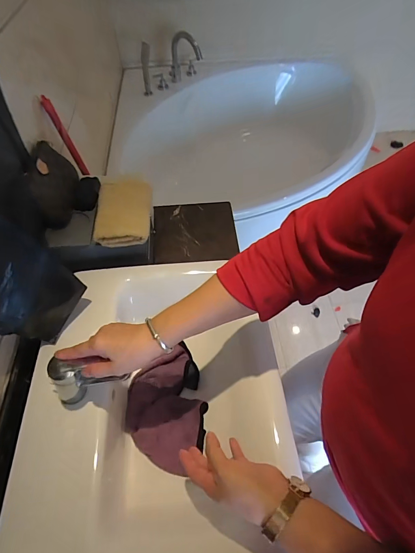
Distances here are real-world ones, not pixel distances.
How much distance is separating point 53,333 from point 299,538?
1.602ft

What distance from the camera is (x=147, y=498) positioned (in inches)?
20.62

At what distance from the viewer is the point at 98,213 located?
0.70 metres

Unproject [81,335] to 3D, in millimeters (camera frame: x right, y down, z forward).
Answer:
(-249, 117, 636)

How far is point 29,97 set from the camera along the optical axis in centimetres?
82.1

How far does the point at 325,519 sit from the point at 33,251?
519 millimetres

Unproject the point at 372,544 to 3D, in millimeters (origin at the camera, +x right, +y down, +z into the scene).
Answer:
(154, 249, 300)

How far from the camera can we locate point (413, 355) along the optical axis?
0.23 metres

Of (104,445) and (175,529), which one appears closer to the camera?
(175,529)

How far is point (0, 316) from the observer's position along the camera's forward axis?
498 millimetres

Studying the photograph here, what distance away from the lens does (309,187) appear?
1415 millimetres

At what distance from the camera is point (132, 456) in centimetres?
58.9

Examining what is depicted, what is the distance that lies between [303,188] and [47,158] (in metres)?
1.03

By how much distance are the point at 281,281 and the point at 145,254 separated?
1.477 feet

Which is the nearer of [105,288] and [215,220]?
[105,288]

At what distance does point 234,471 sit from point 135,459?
29.1cm

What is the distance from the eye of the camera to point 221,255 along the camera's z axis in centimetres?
88.2

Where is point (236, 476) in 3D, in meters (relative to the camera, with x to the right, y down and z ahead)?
(0.033, 0.224, 0.360)

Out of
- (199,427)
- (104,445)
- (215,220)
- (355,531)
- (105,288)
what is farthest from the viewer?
(215,220)

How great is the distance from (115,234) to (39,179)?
220 mm

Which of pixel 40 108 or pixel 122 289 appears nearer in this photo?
pixel 122 289

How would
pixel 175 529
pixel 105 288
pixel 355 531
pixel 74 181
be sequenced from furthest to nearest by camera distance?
pixel 74 181, pixel 105 288, pixel 175 529, pixel 355 531

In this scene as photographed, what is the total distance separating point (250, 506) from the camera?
343 mm
